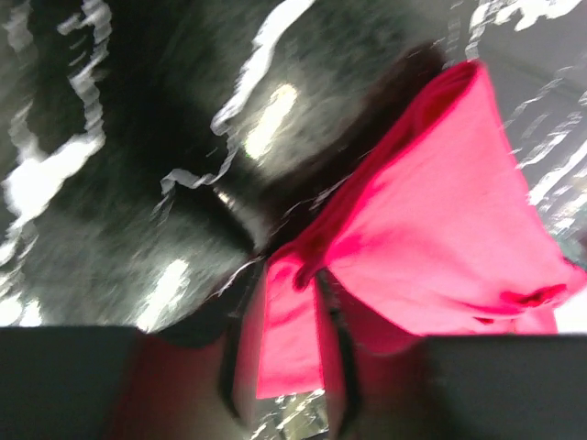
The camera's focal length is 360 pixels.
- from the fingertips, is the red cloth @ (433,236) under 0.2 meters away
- Yes
